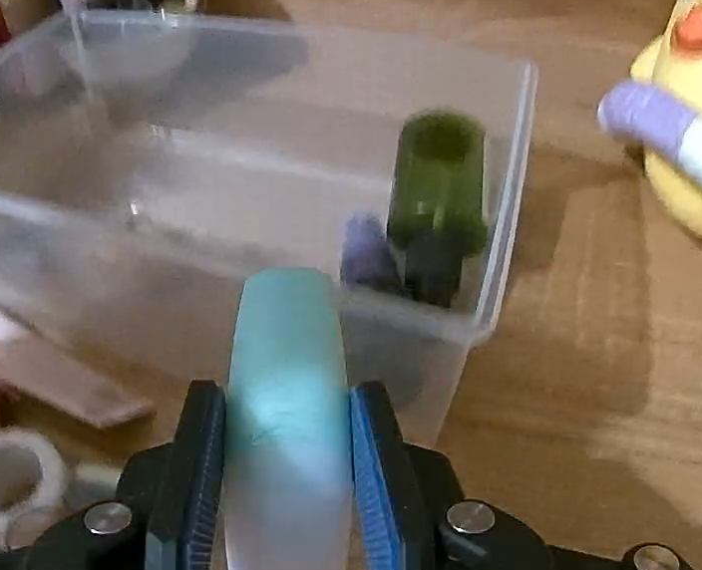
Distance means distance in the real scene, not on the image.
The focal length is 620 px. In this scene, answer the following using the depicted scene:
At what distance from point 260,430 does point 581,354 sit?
0.554 ft

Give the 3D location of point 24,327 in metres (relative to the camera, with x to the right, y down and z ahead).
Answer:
(-0.131, 0.019, 0.224)

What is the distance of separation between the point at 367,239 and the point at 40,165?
19.4 centimetres

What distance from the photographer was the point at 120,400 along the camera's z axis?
0.210 m

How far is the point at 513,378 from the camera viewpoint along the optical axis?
228mm

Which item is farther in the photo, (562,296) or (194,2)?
(194,2)

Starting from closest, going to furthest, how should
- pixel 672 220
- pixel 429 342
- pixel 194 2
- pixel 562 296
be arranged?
1. pixel 429 342
2. pixel 562 296
3. pixel 672 220
4. pixel 194 2

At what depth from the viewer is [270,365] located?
11.9cm

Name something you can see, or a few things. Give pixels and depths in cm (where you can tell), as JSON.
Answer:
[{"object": "dark green bottle", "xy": [439, 177], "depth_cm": 24.7}, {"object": "pale mint tube", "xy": [287, 417], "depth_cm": 10.9}, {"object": "tape roll", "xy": [13, 476], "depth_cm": 17.2}, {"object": "clear plastic bin", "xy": [502, 147]}]

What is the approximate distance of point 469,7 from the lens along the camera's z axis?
360mm

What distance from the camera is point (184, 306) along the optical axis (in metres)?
0.183

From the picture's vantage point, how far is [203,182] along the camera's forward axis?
31.0 cm

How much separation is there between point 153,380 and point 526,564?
7.08 inches

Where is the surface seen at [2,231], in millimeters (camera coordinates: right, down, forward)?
(-122, -18, 191)

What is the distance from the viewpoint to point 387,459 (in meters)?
0.093

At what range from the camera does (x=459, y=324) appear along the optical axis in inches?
5.85

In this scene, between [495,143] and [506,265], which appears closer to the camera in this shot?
[506,265]
